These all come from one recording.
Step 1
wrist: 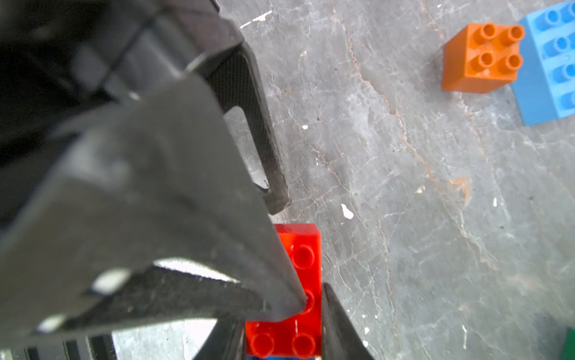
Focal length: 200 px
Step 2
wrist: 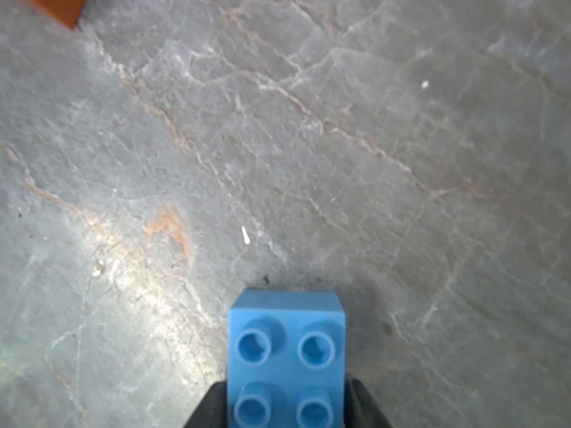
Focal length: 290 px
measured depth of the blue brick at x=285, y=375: 3 inches.
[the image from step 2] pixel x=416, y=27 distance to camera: 4 inches.
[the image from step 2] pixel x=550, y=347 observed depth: 4 inches.
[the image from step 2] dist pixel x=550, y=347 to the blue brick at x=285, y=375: 3 inches.
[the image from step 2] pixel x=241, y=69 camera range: 4 inches.
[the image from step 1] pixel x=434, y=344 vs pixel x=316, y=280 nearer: Pixel x=316, y=280.
